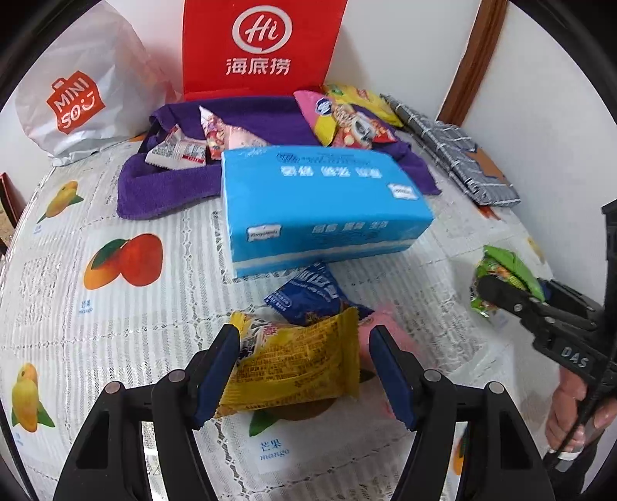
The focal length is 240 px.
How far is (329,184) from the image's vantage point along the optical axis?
5.80 inches

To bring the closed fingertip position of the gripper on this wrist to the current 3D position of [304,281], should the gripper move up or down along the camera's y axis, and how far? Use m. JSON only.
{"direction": "up", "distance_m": 0.026}

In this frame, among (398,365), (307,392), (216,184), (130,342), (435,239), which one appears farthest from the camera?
(435,239)

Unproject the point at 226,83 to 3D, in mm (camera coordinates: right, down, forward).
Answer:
(-116, -275, 261)

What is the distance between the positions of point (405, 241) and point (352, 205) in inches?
2.82

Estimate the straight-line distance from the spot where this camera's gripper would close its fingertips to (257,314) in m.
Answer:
0.039

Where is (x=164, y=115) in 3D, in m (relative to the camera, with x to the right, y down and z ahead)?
(-0.193, -0.209, 0.233)

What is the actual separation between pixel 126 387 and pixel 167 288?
0.078 m

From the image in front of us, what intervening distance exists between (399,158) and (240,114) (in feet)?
0.787

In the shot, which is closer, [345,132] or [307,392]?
[307,392]

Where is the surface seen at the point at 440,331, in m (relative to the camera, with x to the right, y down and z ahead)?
(0.113, 0.053, 0.168)

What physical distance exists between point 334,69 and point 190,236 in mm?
468

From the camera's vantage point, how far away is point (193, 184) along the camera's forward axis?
0.175 meters

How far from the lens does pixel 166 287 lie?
150mm

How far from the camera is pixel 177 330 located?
0.447 ft

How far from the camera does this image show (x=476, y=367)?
0.151 m

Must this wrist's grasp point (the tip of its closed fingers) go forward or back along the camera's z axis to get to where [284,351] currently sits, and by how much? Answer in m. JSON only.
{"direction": "back", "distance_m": 0.031}

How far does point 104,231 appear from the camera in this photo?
161mm

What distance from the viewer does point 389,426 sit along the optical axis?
121 millimetres

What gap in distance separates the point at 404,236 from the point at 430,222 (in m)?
0.024

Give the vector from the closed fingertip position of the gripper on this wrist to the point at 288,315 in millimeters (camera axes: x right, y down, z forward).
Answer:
(-10, -5, 16)

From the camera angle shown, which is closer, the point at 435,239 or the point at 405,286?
the point at 405,286

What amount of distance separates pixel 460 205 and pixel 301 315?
29.5cm

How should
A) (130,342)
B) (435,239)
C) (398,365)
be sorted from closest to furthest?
1. (398,365)
2. (130,342)
3. (435,239)

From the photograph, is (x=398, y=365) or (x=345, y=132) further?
(x=345, y=132)

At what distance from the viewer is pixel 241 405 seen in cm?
9.5

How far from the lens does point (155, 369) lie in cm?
11.9
